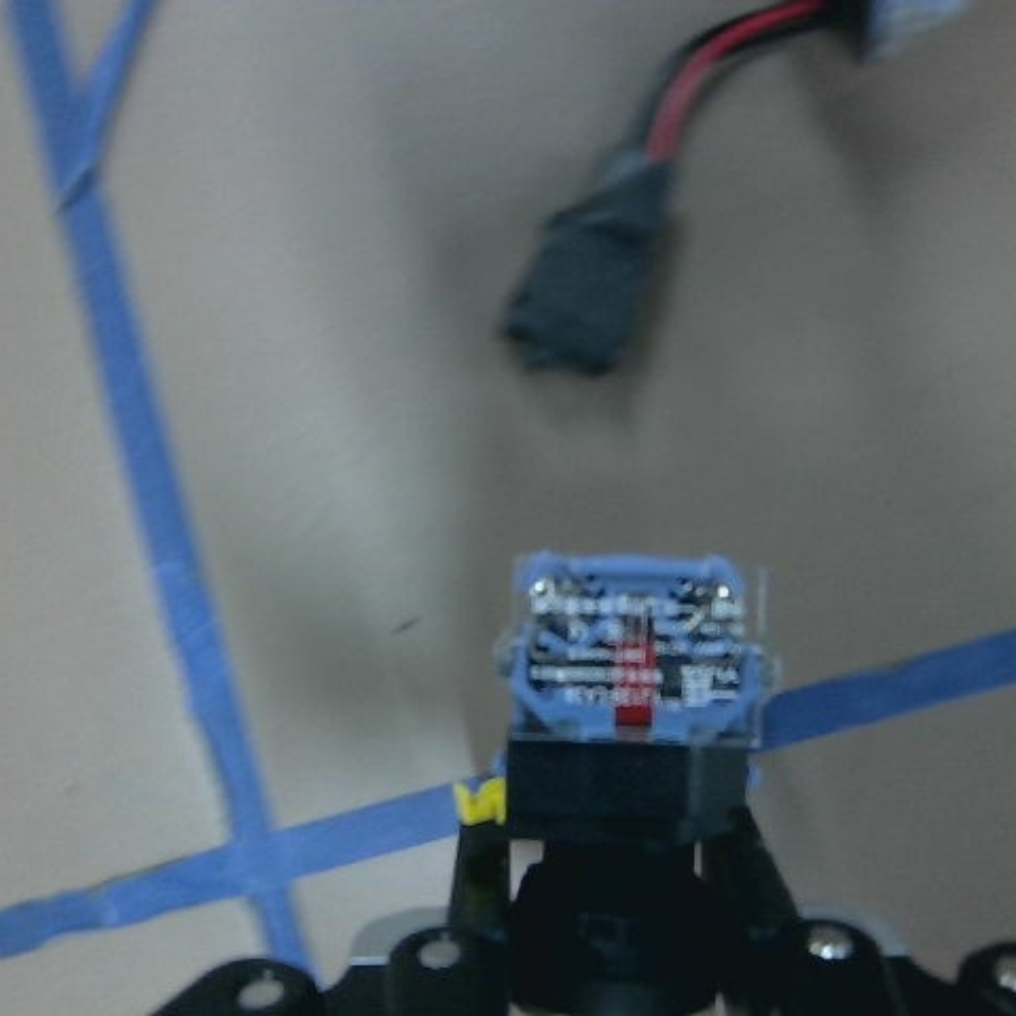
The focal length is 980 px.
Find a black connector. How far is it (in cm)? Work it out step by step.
Position in the image: (578, 297)
Opposite edges: (558, 365), (615, 164)
Size in pixels = √((615 - 558)² + (365 - 164)²) = 209 px
True size ≈ 4.1 cm
Depth = focal length · true size / size in pixels = 980 · 4.1 / 209 = 19.2 cm
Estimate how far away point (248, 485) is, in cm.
19.9
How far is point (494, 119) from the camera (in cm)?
19.3
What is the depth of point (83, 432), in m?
0.199
